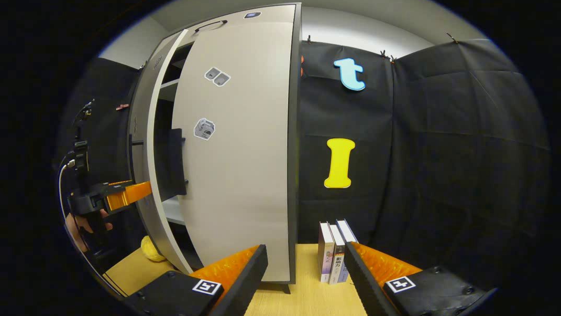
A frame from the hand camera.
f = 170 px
Question: Estimate, in the real 3D scene, the distance from point <242, 65> to point <408, 108>. Answer in millimetres.
Answer: About 891 millimeters apart.

Question: Give the depth of point <286, 78> relative to the camera. Answer in millimetres.
Answer: It's roughly 300 millimeters from the lens.

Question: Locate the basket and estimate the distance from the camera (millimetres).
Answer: I can't spot any basket.

Question: Where in the image do you see a tall pale-grey cabinet, and how far from the camera (in millimetres)?
Answer: <238, 151>, 316 millimeters

